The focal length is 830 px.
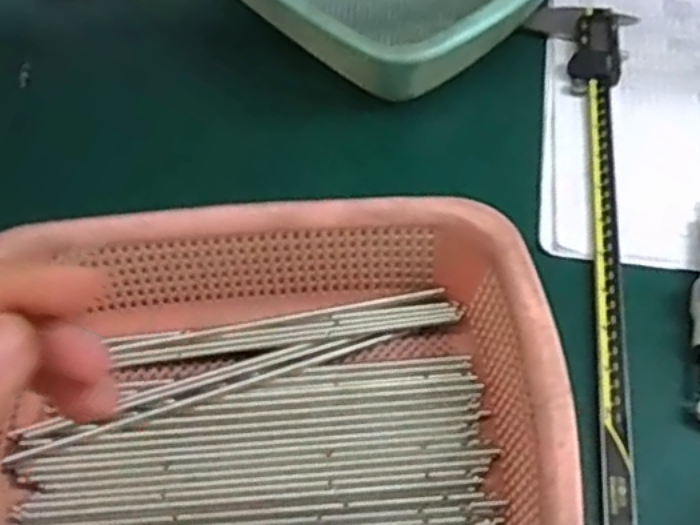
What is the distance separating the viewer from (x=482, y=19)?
51.1 centimetres

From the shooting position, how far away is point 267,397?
17.63 inches

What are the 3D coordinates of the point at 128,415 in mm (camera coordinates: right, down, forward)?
(-112, 78, 431)

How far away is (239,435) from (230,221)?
11.1 cm

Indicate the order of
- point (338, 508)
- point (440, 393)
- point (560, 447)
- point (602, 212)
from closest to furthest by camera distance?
point (560, 447)
point (338, 508)
point (440, 393)
point (602, 212)

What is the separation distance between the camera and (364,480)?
16.43 inches

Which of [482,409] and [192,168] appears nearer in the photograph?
[482,409]

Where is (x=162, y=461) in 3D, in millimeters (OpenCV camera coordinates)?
(-94, 100, 422)

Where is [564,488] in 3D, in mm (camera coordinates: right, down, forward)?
(93, 98, 355)

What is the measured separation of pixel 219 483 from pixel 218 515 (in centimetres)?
1.6

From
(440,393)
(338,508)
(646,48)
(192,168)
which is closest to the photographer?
(338,508)

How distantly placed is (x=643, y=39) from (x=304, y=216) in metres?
0.305

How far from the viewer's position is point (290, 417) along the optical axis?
17.32 inches

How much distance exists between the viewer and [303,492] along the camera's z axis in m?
0.414

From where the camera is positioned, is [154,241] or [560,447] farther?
[154,241]

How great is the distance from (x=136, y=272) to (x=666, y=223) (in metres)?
0.316

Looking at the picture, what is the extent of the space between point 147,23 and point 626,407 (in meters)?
0.483

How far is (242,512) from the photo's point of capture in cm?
41.1

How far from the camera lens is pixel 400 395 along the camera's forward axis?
0.449m

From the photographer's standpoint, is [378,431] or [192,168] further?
[192,168]

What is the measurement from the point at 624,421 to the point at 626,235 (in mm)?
121

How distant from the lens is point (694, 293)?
469mm

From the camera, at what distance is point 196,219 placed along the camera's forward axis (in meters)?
0.438
